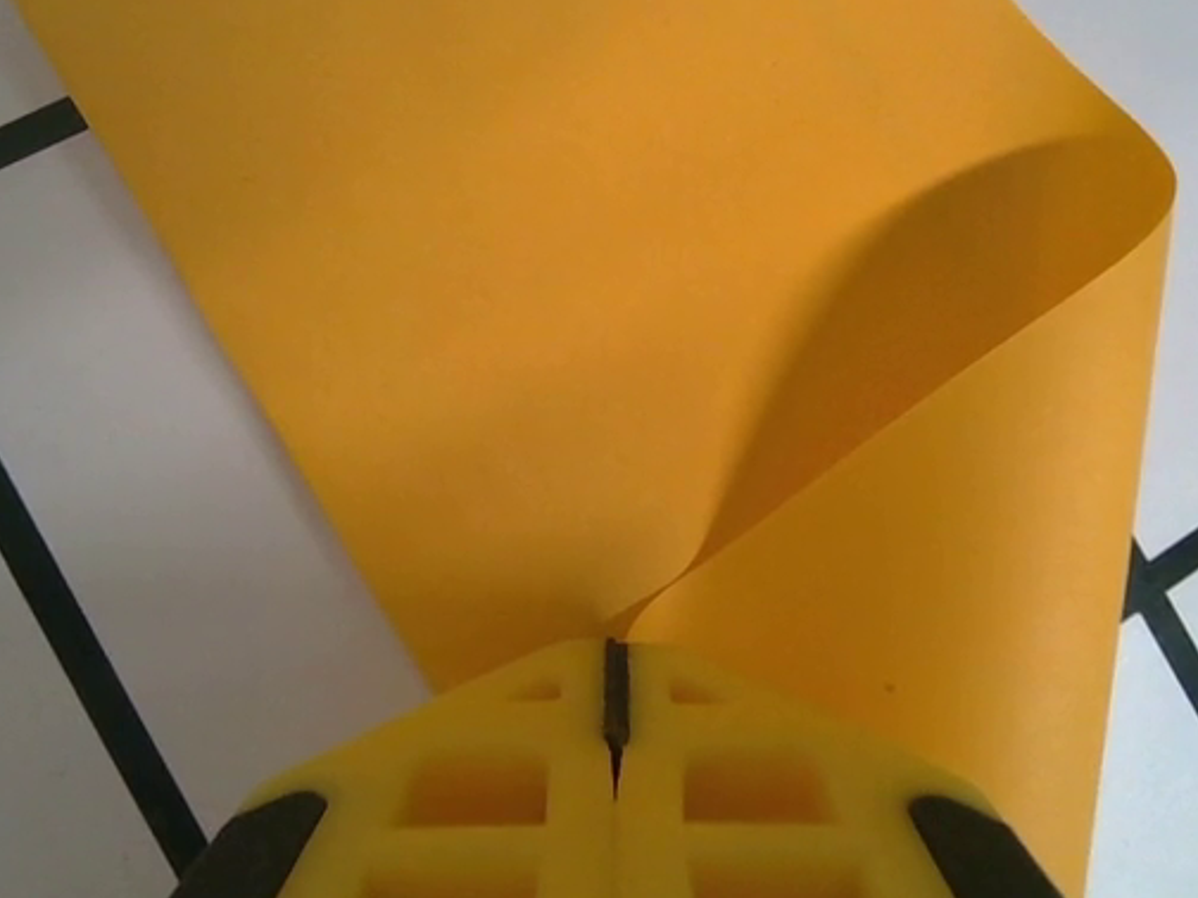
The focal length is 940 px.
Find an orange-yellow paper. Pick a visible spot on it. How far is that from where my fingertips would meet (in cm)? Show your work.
Where the fingertips would meet: pixel (618, 689), depth ≈ 9.4 cm
Orange-yellow paper: pixel (673, 260), depth ≈ 10.2 cm
Ahead = object depth - fingertip depth = 10.2 - 9.4 = 0.8 cm
Right of the fingertips ≈ 0.6 cm
Down from the fingertips ≈ -4.4 cm
Distance = √(ahead² + right² + down²) = √(0.8² + 0.6² + (-4.4)²) = 4.5 cm
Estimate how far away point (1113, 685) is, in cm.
10.4
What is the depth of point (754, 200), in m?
0.10
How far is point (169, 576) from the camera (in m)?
0.09
